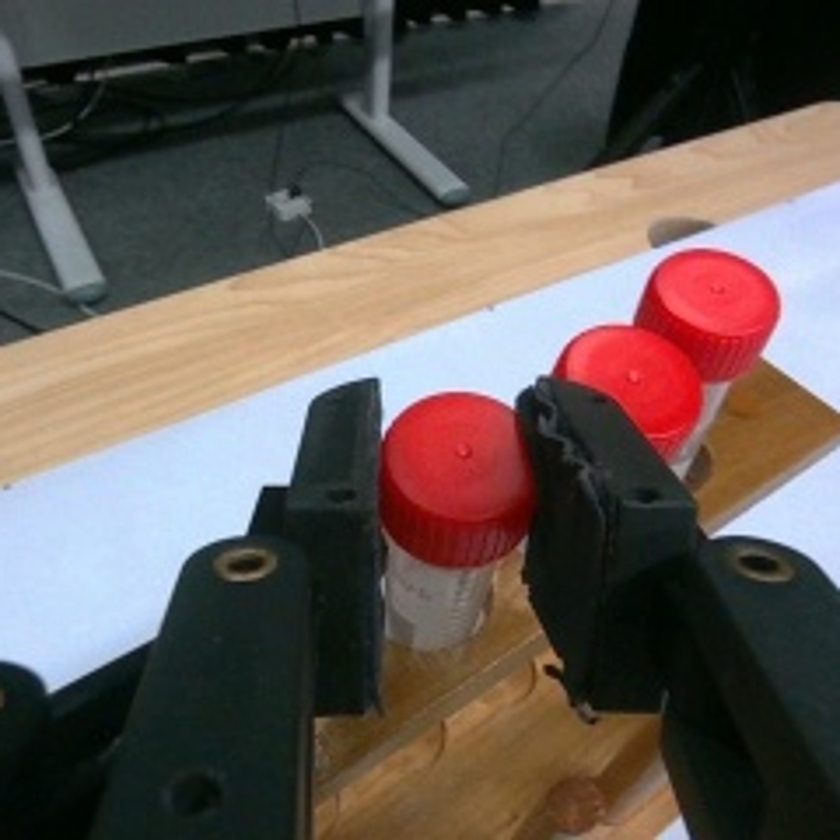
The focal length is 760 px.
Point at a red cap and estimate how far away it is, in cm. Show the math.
Pixel: (453, 463)
Opposite edges: (458, 393), (458, 565)
Apparent size = 565 - 393 = 172 px
Actual size ≈ 2.0 cm
Distance from the camera = focal length * actual size / apparent size = 760 * 2.0 / 172 = 8.8 cm
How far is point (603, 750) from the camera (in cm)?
18.5
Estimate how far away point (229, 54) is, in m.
1.97
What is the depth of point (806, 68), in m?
1.22
